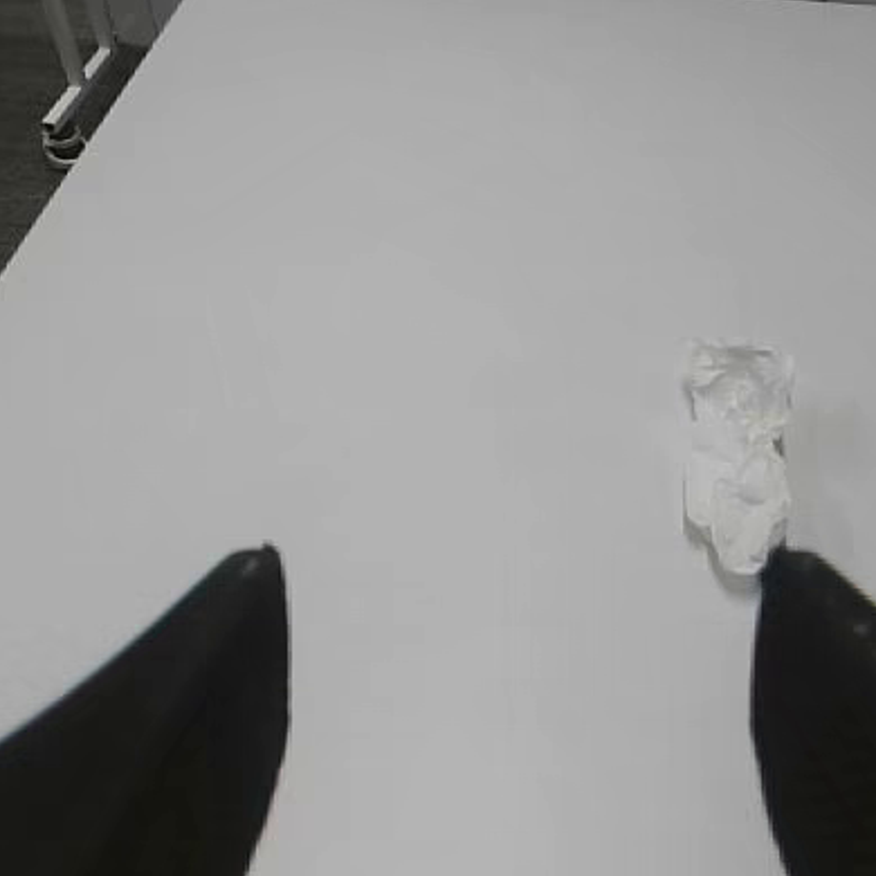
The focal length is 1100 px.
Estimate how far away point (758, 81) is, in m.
0.62
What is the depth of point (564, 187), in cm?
55.8
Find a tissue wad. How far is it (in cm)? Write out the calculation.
Pixel: (740, 457)
Edges: (686, 461), (785, 461)
Size in the image = 785 - 686 = 99 px
Real size ≈ 3.7 cm
Depth = focal length × real size / size in the image = 1100 × 3.7 / 99 = 41.1 cm
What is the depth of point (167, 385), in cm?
46.4
